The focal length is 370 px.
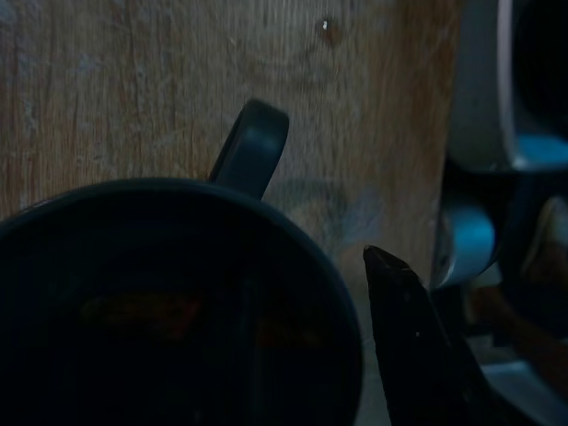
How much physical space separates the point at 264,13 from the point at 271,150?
0.259 ft

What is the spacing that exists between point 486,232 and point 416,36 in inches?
6.35

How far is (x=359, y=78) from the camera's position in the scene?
0.527 feet

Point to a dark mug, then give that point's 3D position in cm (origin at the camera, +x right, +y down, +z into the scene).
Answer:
(164, 306), at (-4.5, 3.5, 13.7)

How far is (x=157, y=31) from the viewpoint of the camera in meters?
0.137

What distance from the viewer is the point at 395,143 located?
16.9cm

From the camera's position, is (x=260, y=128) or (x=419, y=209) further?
(x=419, y=209)

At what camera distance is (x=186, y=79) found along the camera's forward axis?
0.465ft

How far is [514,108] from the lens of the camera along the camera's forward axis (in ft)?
0.692

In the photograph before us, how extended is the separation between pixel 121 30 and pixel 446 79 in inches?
5.58

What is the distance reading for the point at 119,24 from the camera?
0.133 meters

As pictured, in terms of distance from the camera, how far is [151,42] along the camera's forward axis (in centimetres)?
13.7

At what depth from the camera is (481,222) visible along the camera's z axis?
261 mm

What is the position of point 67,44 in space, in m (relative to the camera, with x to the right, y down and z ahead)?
(-0.077, -0.060, 0.129)

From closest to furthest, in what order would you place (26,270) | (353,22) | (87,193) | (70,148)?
(87,193), (26,270), (70,148), (353,22)

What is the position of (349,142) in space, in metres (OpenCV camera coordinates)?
(0.029, -0.031, 0.163)

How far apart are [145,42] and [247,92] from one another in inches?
1.64

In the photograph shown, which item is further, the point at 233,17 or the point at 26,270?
the point at 233,17
